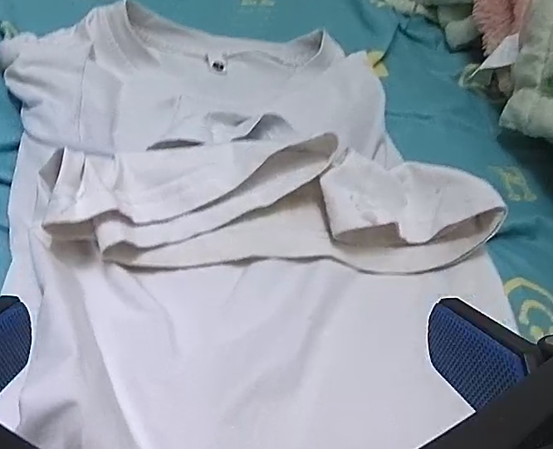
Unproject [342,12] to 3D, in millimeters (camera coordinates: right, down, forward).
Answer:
(82, -255, 716)

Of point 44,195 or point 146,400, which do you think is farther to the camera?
point 44,195

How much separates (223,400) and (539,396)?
0.23 meters

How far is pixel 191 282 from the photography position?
1.077 ft

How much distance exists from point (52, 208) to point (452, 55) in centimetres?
61.9

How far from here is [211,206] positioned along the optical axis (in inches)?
13.38

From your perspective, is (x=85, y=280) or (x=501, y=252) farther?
(x=501, y=252)

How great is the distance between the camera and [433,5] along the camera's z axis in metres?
0.82

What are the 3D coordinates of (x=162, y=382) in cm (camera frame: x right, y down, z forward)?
(-5.5, 7.8, 29.4)

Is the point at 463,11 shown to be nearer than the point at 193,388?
No

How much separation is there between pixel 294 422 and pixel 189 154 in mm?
160

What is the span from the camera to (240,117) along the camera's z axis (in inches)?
17.52

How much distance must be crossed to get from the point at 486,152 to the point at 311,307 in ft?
1.09

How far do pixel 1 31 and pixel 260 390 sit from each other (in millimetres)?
404

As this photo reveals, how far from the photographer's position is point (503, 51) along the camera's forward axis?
643 mm

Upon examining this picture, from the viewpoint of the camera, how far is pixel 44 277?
1.006 ft

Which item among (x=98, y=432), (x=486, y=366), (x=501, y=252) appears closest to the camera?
(x=486, y=366)

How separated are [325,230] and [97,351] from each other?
0.14 meters

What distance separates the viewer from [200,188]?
0.34 meters

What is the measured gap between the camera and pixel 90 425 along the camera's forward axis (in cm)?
26.4

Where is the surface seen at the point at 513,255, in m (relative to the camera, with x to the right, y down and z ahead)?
(0.184, 0.027, 0.456)

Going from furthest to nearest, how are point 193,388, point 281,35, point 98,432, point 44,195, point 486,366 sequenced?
point 281,35 > point 44,195 > point 193,388 > point 98,432 > point 486,366

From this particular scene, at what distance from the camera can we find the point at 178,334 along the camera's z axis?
0.32m
